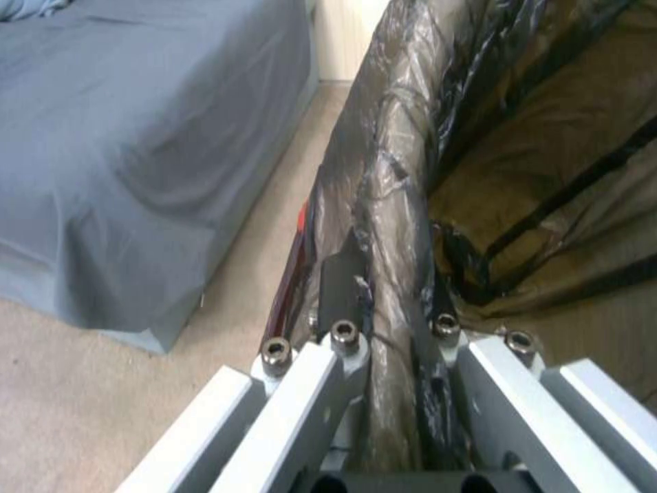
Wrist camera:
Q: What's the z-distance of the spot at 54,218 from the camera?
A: 374 millimeters
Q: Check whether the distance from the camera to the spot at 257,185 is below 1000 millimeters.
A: yes
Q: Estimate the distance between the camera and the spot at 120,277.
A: 417 millimeters
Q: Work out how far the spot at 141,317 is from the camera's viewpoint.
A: 455 millimeters
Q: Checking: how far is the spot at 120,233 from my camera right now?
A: 399 millimeters
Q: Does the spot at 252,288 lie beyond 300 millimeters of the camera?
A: yes
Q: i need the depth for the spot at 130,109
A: 440 millimeters
